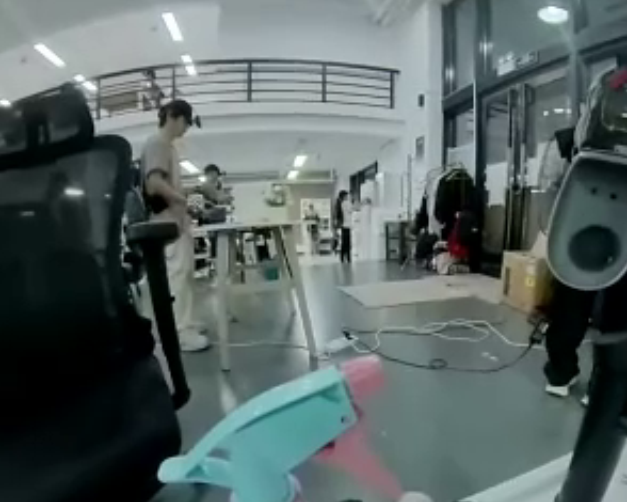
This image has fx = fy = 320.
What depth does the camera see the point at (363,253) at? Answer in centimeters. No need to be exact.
650 cm

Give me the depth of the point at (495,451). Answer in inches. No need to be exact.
31 in

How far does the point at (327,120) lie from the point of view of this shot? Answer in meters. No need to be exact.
5.72 m

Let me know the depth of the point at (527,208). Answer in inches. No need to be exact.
129 in

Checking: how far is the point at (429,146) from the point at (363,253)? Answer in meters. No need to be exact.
2.43 m

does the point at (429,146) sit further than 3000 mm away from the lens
Yes

